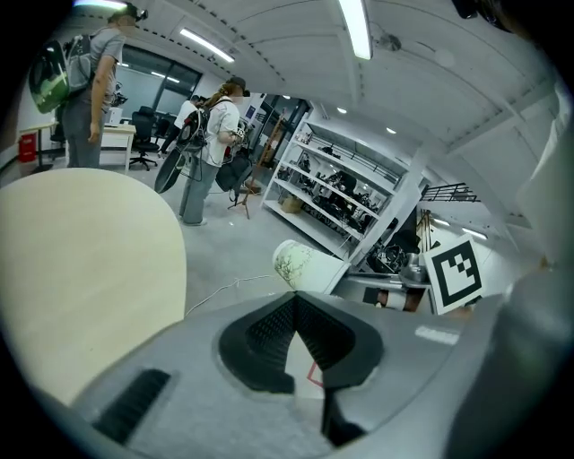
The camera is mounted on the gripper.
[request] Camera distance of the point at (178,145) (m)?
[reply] 0.813
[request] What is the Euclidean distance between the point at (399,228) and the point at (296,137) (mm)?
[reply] 4043
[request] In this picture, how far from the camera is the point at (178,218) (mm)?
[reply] 1296
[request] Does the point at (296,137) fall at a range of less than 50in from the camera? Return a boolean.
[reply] false
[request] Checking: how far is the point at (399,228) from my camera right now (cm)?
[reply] 368.7
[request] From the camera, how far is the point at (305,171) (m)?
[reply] 2.174
